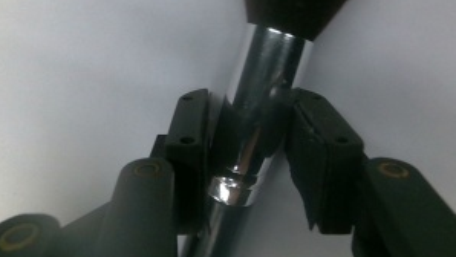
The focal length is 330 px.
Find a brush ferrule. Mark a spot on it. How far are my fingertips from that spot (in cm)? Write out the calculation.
Where the fingertips would meet: at (245, 115), depth ≈ 11.2 cm
Brush ferrule: at (257, 104), depth ≈ 7.8 cm
Ahead = object depth − fingertip depth = 7.8 − 11.2 = -3.4 cm
Right of the fingertips ≈ 0.0 cm
Down from the fingertips ≈ -0.4 cm
Distance = √(ahead² + right² + down²) = √((-3.4)² + 0.0² + (-0.4)²) = 3.4 cm
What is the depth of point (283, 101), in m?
0.080
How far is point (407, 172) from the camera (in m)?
0.064
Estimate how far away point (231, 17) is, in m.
0.104
